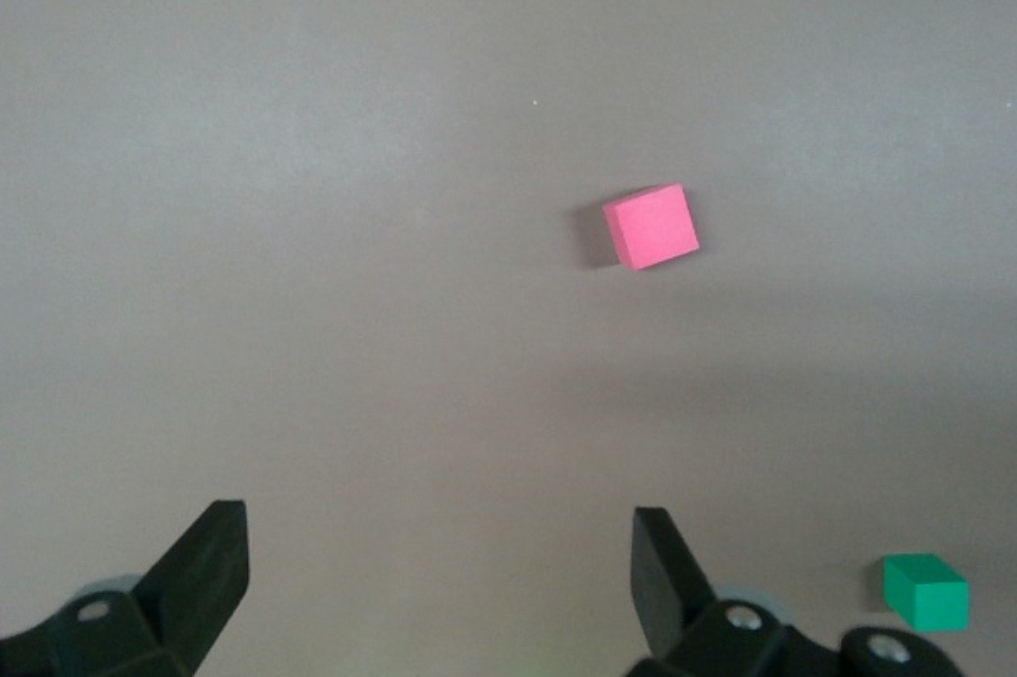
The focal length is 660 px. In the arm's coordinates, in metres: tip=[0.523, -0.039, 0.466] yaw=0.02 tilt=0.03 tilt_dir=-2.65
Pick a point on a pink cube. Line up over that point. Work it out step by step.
Pink cube: at (651, 225)
Spot straight below the gripper: (486, 309)
Offset right in the image ≈ 0.146 m
Offset up in the image ≈ 0.078 m
Image right, in the arm's axes = (cos(yaw), sin(yaw)) = (cos(0.02), sin(0.02)) = (1.000, 0.020)
Image up, in the arm's axes = (-sin(yaw), cos(yaw)) = (-0.020, 1.000)
Move = offset right · image right + offset up · image up = 0.146 · (1.000, 0.020) + 0.078 · (-0.020, 1.000) = (0.144, 0.081) m
New position = tip + move = (0.523, -0.039) + (0.144, 0.081) = (0.667, 0.042) m
Distance to move = √(0.144² + 0.081²) = 0.165 m
Lined up before the move (within 0.02 m)? 0.165 ≥ 0.02, so no
